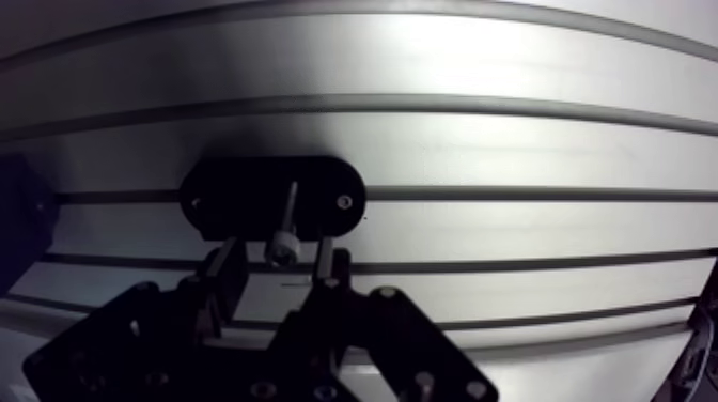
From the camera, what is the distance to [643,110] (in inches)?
7.54

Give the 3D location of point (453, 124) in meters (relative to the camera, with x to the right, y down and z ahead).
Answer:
(0.051, -0.045, 0.203)

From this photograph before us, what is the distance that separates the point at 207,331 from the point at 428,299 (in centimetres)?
16.6

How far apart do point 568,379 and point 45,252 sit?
1.414ft

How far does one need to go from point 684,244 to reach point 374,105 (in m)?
0.252

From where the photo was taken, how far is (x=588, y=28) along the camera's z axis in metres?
0.178

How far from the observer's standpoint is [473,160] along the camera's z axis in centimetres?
21.2

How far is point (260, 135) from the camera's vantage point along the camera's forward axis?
0.208 metres

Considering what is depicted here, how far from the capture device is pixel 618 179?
213 mm

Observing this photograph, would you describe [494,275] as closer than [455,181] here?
No

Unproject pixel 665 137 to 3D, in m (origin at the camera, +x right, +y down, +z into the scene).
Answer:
(0.193, -0.047, 0.198)

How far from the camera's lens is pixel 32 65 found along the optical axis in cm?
18.5

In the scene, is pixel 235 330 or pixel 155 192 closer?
pixel 155 192

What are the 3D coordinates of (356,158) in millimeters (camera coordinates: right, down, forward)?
(1, -28, 213)

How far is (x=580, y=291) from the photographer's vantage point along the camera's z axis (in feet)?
0.828

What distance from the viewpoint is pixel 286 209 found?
0.191 metres

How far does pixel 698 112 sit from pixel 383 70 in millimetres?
207

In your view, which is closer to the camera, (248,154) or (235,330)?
(248,154)

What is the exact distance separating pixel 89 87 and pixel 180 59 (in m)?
0.064

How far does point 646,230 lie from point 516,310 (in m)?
0.110

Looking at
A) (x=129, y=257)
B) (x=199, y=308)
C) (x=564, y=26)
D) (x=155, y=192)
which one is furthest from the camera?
(x=129, y=257)

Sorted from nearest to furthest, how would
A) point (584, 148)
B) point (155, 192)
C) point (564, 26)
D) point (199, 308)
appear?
point (199, 308), point (564, 26), point (584, 148), point (155, 192)

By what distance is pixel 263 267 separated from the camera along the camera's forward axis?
0.249 metres
